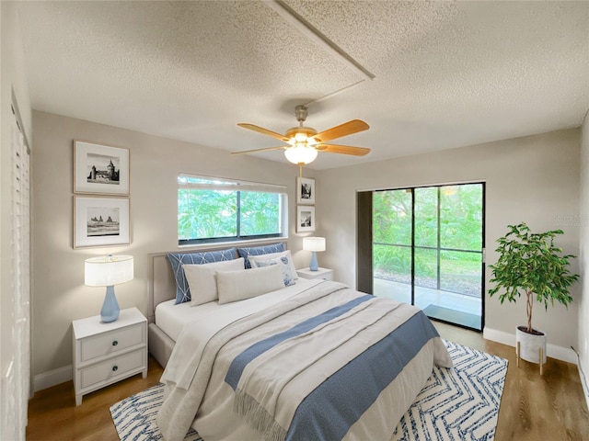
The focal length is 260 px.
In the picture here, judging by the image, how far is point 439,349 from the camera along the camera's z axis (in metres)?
2.51

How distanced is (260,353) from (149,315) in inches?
70.4

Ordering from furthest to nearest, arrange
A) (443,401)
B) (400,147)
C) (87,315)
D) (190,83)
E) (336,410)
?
(400,147)
(87,315)
(443,401)
(190,83)
(336,410)

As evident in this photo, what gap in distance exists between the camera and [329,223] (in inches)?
190

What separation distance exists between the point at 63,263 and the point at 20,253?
1079mm

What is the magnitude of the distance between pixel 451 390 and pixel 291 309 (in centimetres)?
155

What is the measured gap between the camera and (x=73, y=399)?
2.14 metres

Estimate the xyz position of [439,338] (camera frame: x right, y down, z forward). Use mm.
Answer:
(1404, 1146, 2512)

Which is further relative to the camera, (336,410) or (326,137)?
(326,137)

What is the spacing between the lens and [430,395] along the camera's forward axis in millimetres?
2184

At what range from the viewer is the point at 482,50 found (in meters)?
1.44

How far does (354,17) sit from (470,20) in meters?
0.55

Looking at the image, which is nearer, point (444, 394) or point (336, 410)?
point (336, 410)

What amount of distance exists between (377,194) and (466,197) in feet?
4.20

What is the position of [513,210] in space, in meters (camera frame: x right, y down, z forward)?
(2.55, -0.11, 3.03)

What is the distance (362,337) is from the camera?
75.5 inches

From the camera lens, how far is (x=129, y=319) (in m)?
2.42

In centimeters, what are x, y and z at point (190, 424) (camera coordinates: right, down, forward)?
(-68, 135, 171)

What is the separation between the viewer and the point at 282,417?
133 cm

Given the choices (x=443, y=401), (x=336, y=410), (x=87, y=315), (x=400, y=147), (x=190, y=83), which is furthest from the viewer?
(x=400, y=147)

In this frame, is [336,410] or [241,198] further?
[241,198]

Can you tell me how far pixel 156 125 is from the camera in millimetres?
2596

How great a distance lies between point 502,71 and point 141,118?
2.86 metres
